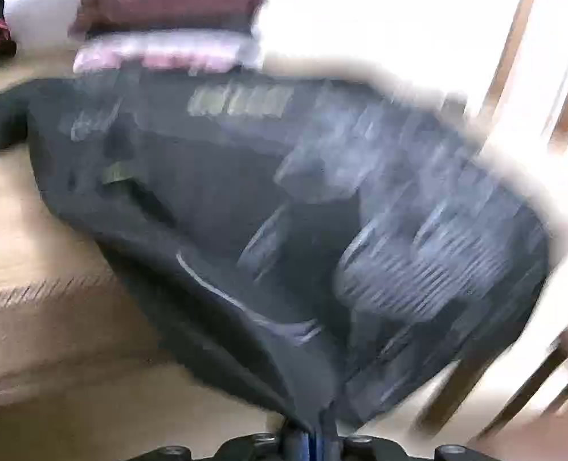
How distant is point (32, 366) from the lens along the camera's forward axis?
22.2 centimetres

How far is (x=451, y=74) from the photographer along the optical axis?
1390mm

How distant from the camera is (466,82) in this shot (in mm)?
1442

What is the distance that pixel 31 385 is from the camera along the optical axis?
0.224 metres

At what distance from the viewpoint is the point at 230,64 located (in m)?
0.742

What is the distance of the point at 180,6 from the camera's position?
652 millimetres

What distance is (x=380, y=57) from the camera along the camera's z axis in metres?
1.235
